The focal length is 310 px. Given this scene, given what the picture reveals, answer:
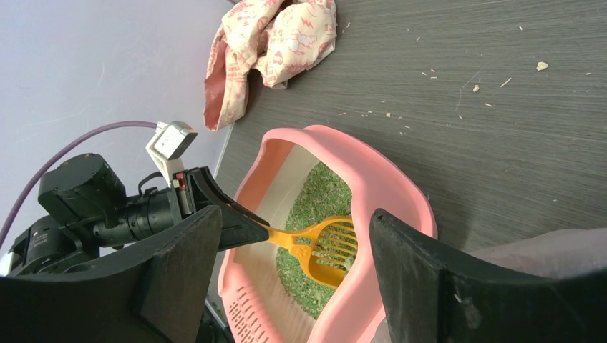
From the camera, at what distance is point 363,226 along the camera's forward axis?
285 mm

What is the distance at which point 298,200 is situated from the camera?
545 millimetres

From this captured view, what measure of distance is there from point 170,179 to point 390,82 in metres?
0.352

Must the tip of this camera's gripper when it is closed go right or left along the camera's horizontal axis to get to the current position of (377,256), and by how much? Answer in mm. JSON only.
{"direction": "right", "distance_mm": 37}

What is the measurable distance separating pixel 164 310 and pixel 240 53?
0.603 metres

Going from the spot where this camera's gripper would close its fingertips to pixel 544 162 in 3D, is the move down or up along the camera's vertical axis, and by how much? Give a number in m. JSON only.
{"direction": "up", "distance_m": 0.032}

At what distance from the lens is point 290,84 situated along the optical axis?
0.669 meters

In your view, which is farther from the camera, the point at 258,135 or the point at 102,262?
the point at 258,135

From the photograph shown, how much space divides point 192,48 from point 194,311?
0.796 metres

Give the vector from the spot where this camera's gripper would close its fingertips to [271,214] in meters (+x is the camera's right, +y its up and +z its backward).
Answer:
(-0.047, -0.050, -0.399)

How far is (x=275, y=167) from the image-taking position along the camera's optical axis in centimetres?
49.5

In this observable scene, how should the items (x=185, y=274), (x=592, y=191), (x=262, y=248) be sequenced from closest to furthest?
1. (x=185, y=274)
2. (x=592, y=191)
3. (x=262, y=248)

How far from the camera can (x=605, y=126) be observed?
29.5 cm

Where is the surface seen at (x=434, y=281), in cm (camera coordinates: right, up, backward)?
(3.4, -2.7, -7.8)

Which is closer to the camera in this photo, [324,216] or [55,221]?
[55,221]

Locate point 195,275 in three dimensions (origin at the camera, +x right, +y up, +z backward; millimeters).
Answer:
(-38, -37, -113)

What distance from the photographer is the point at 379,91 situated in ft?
1.632

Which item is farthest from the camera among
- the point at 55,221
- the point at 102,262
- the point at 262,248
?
the point at 262,248

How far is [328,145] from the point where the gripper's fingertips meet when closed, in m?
0.229

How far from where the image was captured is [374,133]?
486 mm

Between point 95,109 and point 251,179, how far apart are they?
47.0 cm

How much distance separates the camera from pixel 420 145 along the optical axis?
0.427 metres

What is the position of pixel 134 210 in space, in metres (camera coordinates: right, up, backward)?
(-0.196, -0.042, -0.364)

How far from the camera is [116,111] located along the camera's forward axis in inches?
28.05

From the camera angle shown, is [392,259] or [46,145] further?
[46,145]

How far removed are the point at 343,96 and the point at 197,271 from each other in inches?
19.05

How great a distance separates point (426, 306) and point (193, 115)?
2.725 ft
